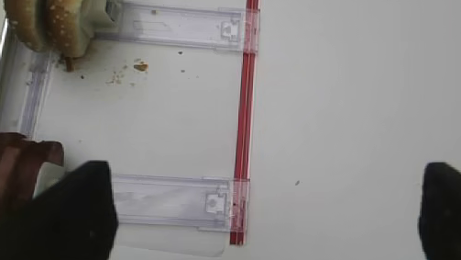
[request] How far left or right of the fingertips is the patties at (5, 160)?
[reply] Left 16.1 cm.
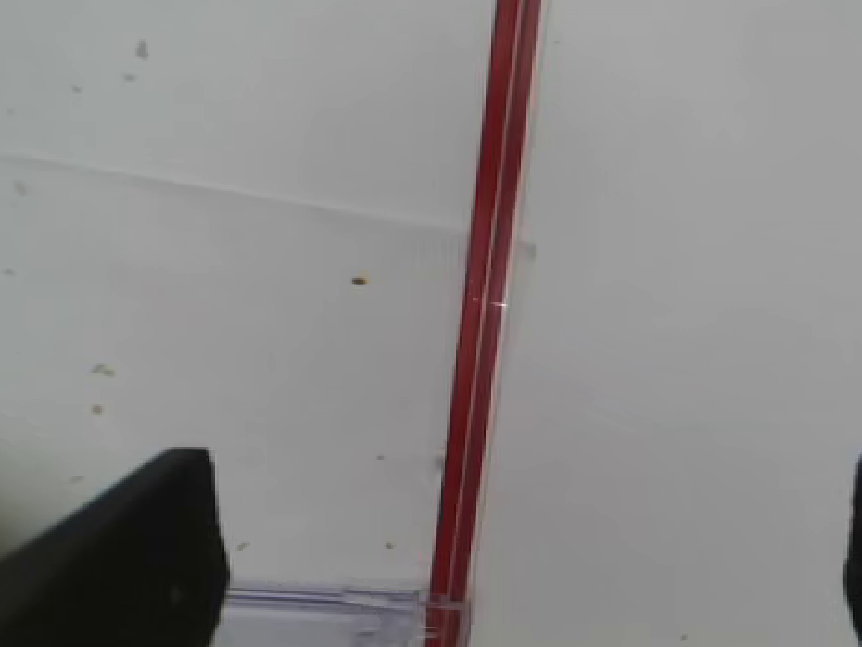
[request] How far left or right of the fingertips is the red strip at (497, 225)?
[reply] Left 0.9 cm.
